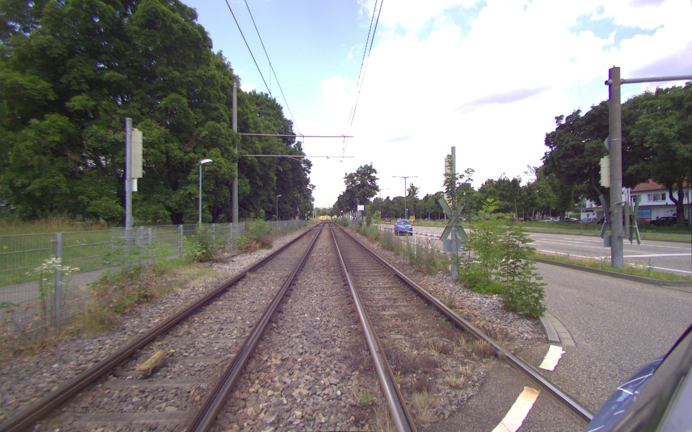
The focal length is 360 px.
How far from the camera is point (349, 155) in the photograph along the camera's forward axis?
2628 cm

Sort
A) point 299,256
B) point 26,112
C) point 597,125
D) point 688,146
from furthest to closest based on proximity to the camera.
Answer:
point 597,125, point 688,146, point 26,112, point 299,256

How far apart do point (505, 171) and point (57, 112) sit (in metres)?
78.2

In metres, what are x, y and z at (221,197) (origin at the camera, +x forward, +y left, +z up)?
(24.03, 8.07, 0.94)

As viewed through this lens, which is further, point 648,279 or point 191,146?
point 191,146

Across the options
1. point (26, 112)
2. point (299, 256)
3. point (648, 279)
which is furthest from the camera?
point (26, 112)

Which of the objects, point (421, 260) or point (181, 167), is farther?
point (181, 167)

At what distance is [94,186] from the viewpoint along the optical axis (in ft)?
64.0

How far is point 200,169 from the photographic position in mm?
19147

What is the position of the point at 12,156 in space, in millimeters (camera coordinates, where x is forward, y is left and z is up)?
(18421, 16928, 2755)

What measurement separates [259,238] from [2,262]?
11244mm

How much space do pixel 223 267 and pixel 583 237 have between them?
23030mm

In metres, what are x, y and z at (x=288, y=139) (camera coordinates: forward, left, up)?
(59.73, 8.89, 11.62)

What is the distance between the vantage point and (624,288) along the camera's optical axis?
25.9 feet

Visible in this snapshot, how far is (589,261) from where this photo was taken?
11179mm

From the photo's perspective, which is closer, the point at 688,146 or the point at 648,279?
the point at 648,279

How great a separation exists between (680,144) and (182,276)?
35646 millimetres

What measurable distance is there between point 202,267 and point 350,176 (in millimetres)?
64029

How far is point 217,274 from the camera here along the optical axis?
9.83 m

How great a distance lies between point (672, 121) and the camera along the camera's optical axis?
92.7 feet

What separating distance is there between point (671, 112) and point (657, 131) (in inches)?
206

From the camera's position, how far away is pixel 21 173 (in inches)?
832

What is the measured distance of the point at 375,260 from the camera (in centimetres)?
1404
